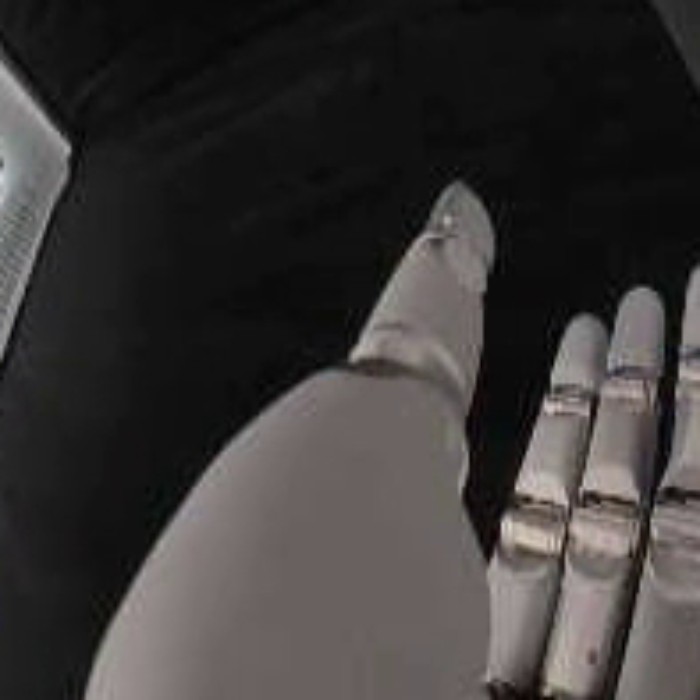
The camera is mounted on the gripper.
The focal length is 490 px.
Could you estimate how far the point at (392, 5) is from the camera? Give it in cm.
=> ~107.0 cm
Could you estimate how far the point at (563, 232) is from the camera? Give it in cm.
=> ~65.6 cm
Could you estimate how far the point at (87, 158) is from the camera? Give it in cm.
=> ~169.9 cm
Could you estimate how far the point at (246, 104) is from the camera? Give it in cm.
=> ~119.7 cm
Could you estimate how far the point at (101, 570) is from the camera? Give it in cm.
=> ~89.7 cm
Could you estimate how far the point at (87, 520) is from the camera? Give it in cm.
=> ~96.9 cm
Tell me how far into the scene the point at (257, 72) sits, measured from the camera. Give it in cm.
=> ~124.0 cm
Straight-line distance, the point at (563, 232) to the point at (87, 520)? Give it in cm.
=> ~103.9 cm
